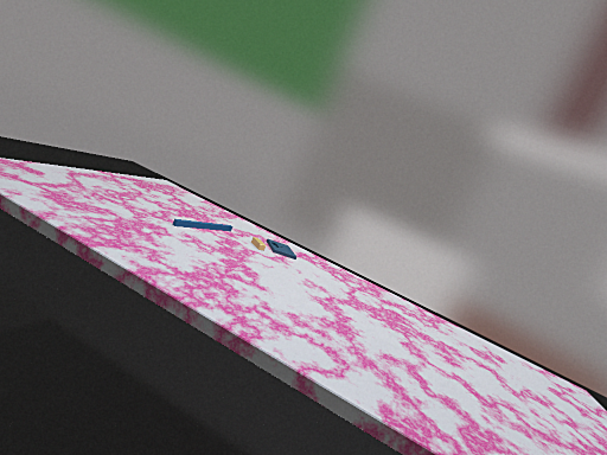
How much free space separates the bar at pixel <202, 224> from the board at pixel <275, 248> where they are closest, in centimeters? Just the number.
13
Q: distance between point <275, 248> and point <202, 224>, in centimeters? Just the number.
25
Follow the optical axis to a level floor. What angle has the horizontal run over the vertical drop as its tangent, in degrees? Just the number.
81
